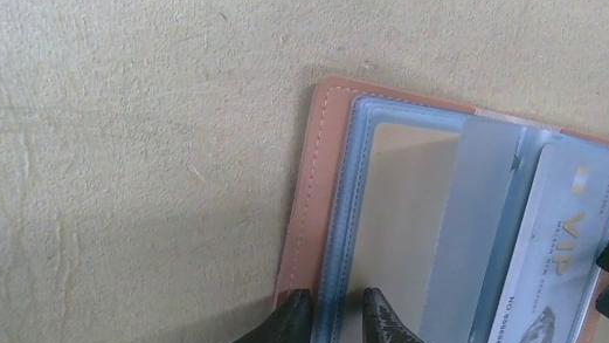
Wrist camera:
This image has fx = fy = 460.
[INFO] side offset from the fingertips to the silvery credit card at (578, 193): 9.2 centimetres right.
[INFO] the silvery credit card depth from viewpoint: 17.5 centimetres.
